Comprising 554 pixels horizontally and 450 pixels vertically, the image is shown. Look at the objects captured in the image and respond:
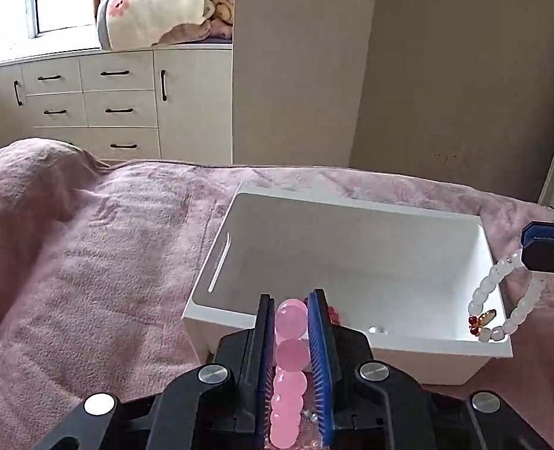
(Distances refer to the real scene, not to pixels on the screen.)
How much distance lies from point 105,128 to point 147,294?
1360 millimetres

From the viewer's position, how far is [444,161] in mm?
1238

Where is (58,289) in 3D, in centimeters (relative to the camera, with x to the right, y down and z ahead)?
(-26.3, 8.0, 37.8)

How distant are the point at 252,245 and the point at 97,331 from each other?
219 millimetres

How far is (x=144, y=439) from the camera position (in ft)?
0.224

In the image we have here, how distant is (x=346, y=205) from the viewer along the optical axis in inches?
15.69

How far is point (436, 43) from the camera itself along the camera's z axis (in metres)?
0.959

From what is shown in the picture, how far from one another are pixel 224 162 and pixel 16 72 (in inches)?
45.27

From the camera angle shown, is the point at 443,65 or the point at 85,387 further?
the point at 443,65

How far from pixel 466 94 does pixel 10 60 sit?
1.954 m

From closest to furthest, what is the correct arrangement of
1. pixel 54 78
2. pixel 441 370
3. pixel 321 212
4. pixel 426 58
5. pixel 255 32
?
pixel 441 370, pixel 321 212, pixel 255 32, pixel 426 58, pixel 54 78

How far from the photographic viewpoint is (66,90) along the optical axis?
137.3 cm

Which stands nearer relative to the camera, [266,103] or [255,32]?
[255,32]

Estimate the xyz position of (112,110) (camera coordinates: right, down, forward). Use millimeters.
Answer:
(-731, -498, 1439)

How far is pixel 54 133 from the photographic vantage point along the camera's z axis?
4.966 feet

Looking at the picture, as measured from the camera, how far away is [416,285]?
0.437m

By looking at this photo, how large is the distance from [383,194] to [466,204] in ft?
0.517

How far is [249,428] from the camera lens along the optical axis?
2.75 inches

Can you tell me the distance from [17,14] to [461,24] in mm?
2550

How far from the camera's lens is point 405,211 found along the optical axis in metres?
0.391

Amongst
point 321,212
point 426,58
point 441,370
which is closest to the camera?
point 441,370

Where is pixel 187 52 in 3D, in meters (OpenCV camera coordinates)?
(-0.347, -0.662, 1.263)
